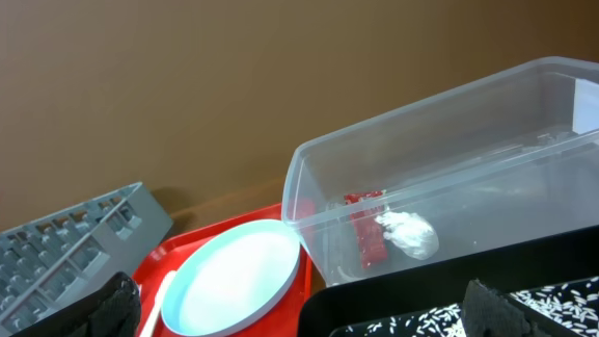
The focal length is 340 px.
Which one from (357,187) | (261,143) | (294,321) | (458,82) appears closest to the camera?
(294,321)

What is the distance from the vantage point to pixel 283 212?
0.311 m

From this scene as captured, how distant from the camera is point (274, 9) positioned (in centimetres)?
52.6

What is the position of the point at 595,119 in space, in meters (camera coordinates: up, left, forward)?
(0.048, -0.287, 0.322)

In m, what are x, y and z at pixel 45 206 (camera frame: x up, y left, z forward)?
(-0.084, 0.562, 0.738)

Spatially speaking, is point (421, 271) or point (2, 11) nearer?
point (421, 271)

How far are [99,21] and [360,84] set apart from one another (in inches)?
17.60

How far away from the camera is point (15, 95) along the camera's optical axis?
62.7cm

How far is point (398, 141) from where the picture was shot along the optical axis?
0.427 metres

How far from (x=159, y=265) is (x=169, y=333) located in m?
0.170

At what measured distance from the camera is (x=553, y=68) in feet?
1.170

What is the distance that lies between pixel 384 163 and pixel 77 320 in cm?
40.7

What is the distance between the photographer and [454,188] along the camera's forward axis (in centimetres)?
25.8

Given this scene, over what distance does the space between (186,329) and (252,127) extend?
0.354 metres

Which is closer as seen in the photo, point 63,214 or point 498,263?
point 498,263

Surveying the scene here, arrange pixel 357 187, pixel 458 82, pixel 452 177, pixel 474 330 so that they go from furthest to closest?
pixel 458 82 → pixel 357 187 → pixel 452 177 → pixel 474 330

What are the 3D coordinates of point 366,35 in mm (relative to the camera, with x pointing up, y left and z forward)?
(209, -107, 532)

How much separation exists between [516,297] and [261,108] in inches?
18.24

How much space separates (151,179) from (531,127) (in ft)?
2.129

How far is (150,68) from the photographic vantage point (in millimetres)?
582

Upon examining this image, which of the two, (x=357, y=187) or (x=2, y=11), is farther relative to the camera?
(x=2, y=11)

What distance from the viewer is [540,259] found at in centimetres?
25.4

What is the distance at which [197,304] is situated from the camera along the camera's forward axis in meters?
0.405
